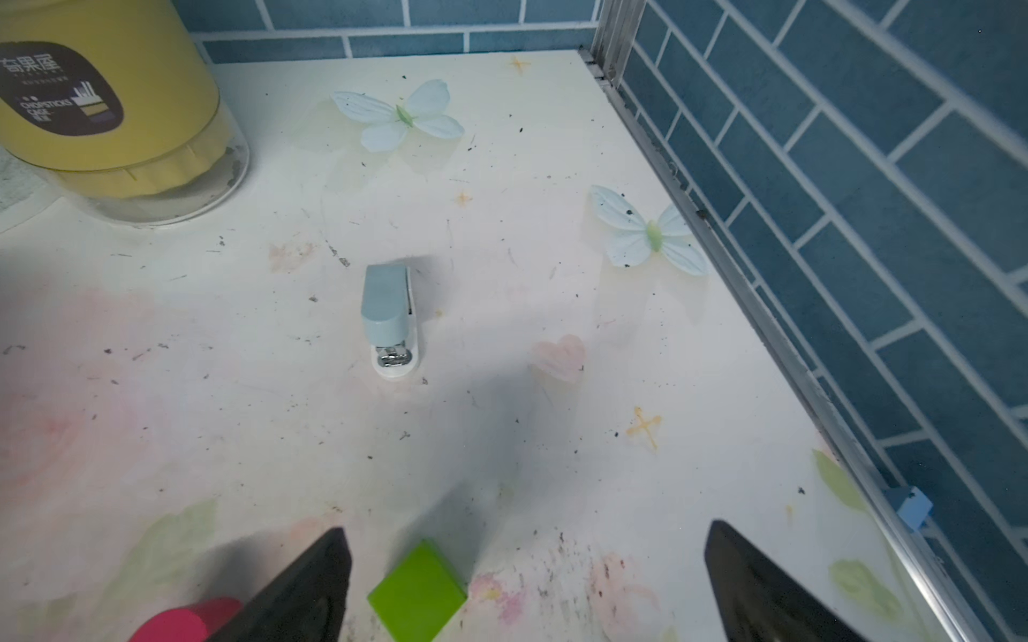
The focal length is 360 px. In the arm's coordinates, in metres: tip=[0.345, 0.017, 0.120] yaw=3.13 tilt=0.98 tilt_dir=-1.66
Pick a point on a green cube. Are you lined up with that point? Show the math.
Green cube: at (419, 596)
Where the gripper would land if lowered straight down: (497, 544)
Offset right in the image ≈ -0.034 m
Offset up in the image ≈ -0.018 m
Image right, in the arm's axes = (cos(yaw), sin(yaw)) = (cos(3.13), sin(3.13)) = (-1.000, 0.012)
Image up, in the arm's axes = (-sin(yaw), cos(yaw)) = (-0.012, -1.000)
Move = offset right × image right + offset up × image up = -0.034 × (-1.000, 0.012) + (-0.018) × (-0.012, -1.000) = (0.034, 0.018) m
New position = tip + move = (0.345, 0.017) + (0.034, 0.018) = (0.379, 0.035) m
Distance to move = √(0.034² + 0.018²) = 0.038 m
Lined up (within 0.02 m)? 0.038 ≥ 0.02, so no
